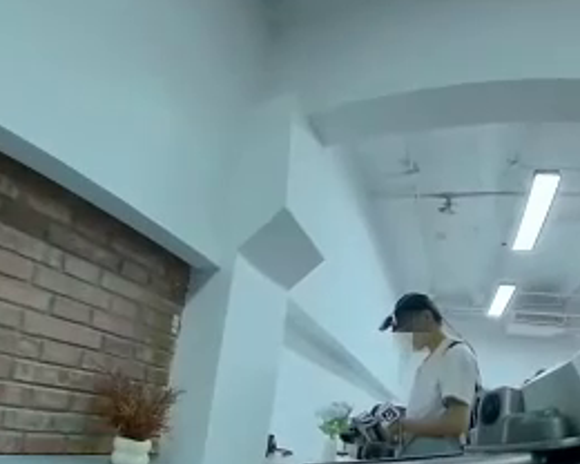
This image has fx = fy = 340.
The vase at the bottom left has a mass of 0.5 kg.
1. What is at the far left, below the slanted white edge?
It is a brown brick wall.
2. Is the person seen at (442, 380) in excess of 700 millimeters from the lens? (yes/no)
yes
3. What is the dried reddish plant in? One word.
Vase
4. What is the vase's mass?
0.5 kg
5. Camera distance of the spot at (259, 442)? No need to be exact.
1103 millimeters
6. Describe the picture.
A person in a dark cap and a light T-shirt stands looking down at something in their hands in a pale room with a brick wall section and ceiling lights.
